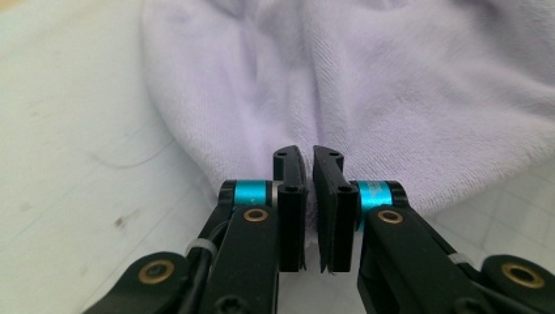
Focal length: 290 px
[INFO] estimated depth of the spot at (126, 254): 14 centimeters
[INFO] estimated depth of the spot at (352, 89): 15 centimeters
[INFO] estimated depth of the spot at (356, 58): 16 centimeters
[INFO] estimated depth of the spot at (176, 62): 19 centimeters
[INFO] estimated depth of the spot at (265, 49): 17 centimeters
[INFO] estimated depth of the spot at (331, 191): 8 centimeters
